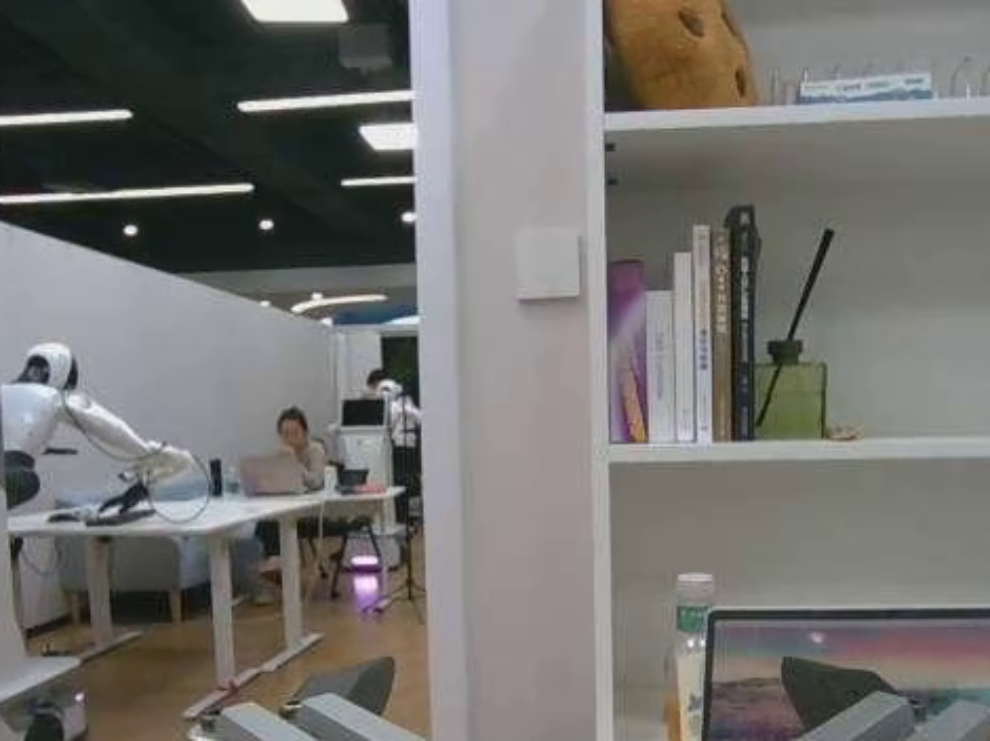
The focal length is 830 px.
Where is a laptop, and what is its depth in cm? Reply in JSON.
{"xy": [264, 472], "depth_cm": 456.1}
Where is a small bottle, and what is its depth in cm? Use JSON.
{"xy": [685, 659], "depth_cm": 87.4}
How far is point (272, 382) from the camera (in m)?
5.465
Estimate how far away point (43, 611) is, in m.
4.283
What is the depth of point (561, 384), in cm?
113.4
